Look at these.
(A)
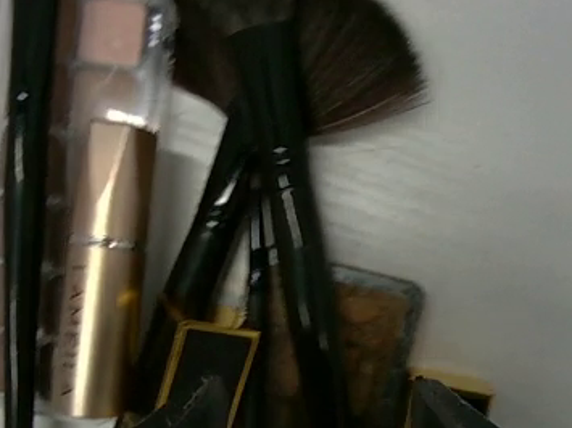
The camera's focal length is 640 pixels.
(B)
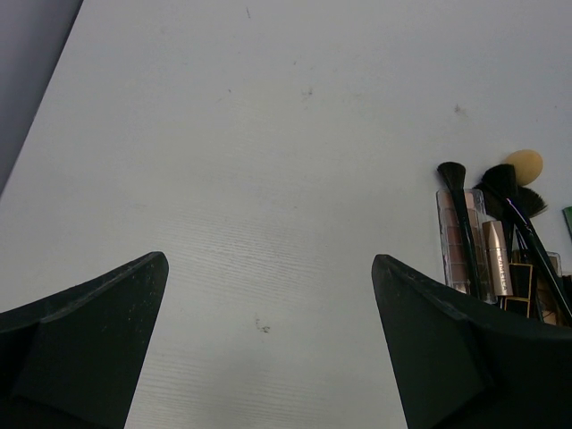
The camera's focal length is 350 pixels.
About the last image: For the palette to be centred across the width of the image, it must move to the left.
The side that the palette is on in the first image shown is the left.
